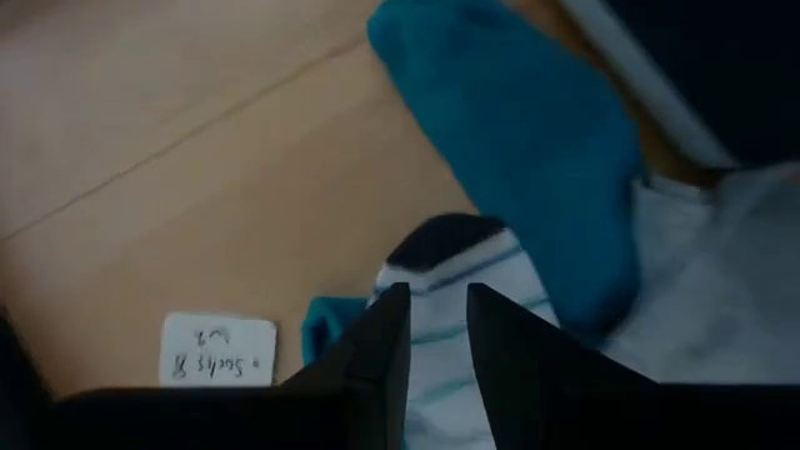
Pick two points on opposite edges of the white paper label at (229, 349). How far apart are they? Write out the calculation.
Actual size ≈ 4.7 cm
Edge pixels: (160, 349), (276, 349)
Size in pixels = 276 − 160 = 116 px
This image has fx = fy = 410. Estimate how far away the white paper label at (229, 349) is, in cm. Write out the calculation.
Depth = focal length × actual size ÷ size in pixels = 410 × 4.7 ÷ 116 = 16.6 cm
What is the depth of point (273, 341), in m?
0.161
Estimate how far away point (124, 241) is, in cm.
16.5
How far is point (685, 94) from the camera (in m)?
0.147
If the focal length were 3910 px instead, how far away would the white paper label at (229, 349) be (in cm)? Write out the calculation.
Depth = focal length × actual size ÷ size in pixels = 3910 × 4.7 ÷ 116 = 158.4 cm
